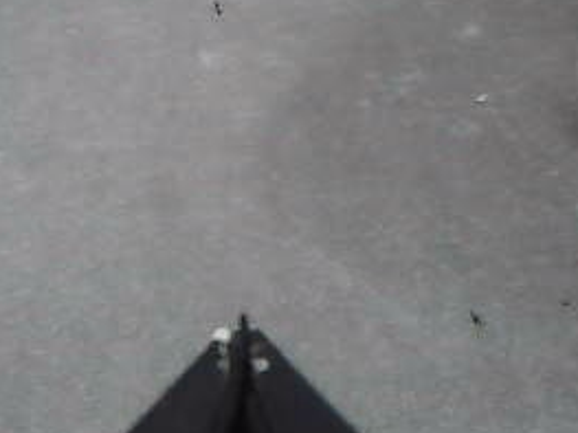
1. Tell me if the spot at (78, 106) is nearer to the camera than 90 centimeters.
Yep.
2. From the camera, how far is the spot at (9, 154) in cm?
Approximately 41.4 centimeters.
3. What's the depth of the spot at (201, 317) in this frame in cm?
Approximately 32.3 centimeters.
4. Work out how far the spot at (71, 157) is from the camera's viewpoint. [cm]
Approximately 40.9 centimeters.
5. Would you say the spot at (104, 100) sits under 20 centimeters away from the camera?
Nope.
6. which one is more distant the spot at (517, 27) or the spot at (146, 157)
The spot at (517, 27).
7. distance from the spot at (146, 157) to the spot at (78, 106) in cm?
Approximately 5.9 centimeters.
